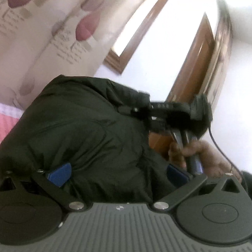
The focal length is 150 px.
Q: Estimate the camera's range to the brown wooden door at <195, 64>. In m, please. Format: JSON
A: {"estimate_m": 1.219}
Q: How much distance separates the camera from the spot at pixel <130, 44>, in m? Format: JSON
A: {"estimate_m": 0.634}
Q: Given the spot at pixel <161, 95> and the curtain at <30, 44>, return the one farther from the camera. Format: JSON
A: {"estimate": "spot at pixel <161, 95>"}
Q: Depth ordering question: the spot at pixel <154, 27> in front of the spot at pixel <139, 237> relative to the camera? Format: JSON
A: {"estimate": false}
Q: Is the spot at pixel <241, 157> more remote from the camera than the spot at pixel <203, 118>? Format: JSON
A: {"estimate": true}
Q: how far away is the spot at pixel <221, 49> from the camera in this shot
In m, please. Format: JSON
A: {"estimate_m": 1.357}
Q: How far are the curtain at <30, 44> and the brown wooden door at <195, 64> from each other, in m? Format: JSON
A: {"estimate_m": 1.366}
